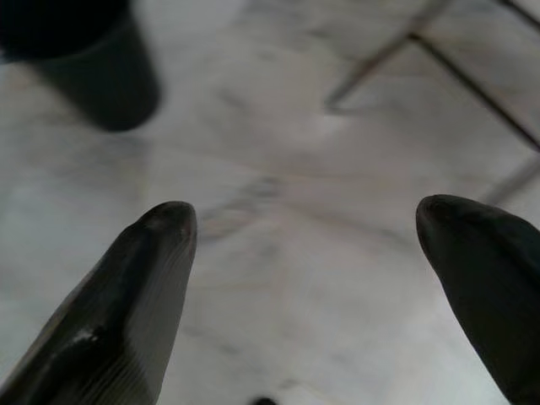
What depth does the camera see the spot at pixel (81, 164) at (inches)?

Around 34.5 in.

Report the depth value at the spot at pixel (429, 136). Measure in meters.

It's about 0.872 m away.

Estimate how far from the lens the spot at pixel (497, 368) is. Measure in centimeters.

Depth: 7.1 cm.

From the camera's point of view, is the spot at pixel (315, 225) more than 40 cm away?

Yes

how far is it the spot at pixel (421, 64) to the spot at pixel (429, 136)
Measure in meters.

Roughly 0.219 m in a straight line.

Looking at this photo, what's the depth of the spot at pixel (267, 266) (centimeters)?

Roughly 79.0 cm from the viewpoint.

